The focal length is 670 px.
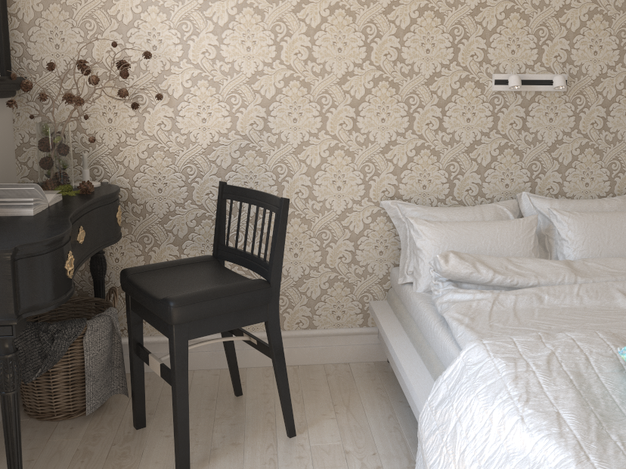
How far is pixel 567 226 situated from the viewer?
2.64 m

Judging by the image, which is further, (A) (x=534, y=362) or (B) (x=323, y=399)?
(B) (x=323, y=399)

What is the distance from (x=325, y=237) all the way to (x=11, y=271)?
1.42 m

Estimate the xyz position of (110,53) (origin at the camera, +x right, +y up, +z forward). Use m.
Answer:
(-0.80, 0.71, 2.63)

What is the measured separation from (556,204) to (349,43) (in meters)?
1.11

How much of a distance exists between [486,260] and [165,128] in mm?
1372

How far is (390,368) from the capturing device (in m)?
2.93

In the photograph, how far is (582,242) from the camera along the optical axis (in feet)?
8.57

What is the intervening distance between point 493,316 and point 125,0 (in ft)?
5.98

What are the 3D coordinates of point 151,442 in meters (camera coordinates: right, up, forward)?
(-0.55, -0.71, 2.38)

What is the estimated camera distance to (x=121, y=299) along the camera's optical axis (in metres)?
2.86

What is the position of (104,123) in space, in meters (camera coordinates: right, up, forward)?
(-0.84, 0.45, 2.69)

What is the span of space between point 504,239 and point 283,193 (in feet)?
3.02

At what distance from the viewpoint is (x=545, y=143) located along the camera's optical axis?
2.86m

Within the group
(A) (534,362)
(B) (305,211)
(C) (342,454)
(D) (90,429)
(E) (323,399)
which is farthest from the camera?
(B) (305,211)

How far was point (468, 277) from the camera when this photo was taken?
7.80 feet

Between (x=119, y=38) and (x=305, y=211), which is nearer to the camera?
(x=119, y=38)

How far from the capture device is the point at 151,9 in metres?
2.60

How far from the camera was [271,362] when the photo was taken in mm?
2964

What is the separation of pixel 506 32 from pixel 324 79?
80 centimetres

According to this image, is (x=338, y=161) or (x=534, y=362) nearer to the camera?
(x=534, y=362)

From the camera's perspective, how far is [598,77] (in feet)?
9.23

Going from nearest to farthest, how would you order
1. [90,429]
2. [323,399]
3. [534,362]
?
1. [534,362]
2. [90,429]
3. [323,399]
